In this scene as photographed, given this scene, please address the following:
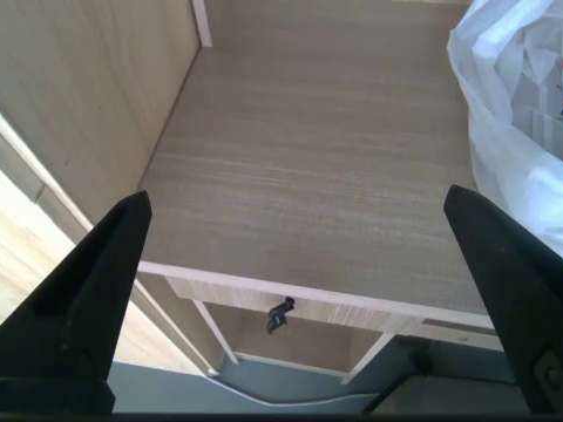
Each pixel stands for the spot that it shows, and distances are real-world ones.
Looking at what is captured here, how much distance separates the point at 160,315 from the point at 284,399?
1.754 ft

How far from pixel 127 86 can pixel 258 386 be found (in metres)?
0.805

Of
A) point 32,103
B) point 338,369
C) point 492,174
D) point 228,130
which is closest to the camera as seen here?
point 32,103

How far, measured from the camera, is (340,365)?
0.858m

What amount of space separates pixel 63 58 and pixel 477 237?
278 mm

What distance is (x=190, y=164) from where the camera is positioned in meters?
0.412

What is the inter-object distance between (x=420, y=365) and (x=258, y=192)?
0.778m

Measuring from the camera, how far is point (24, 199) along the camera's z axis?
9.97 inches

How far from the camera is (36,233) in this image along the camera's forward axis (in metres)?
0.301

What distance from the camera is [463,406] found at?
2.975 ft

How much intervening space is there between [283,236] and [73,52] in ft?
0.748

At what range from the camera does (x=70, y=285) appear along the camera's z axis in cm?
8.6

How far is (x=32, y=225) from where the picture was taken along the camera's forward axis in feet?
0.948

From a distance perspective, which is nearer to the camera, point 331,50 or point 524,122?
point 524,122

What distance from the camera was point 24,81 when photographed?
0.225 m

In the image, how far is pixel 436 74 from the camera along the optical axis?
19.39 inches

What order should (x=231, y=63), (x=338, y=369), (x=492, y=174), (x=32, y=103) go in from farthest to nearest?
(x=338, y=369) > (x=231, y=63) > (x=492, y=174) > (x=32, y=103)

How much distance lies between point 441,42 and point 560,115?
0.566 feet

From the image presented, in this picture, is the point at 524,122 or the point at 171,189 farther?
the point at 524,122

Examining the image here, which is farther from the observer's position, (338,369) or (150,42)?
(338,369)

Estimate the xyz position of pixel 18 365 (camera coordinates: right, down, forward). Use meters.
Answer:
(-0.049, 0.029, 0.068)

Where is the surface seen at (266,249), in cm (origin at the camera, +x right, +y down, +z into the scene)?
(-1.4, 3.6, 36.0)

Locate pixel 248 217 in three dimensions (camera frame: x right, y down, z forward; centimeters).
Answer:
(-3.3, 0.7, 37.8)
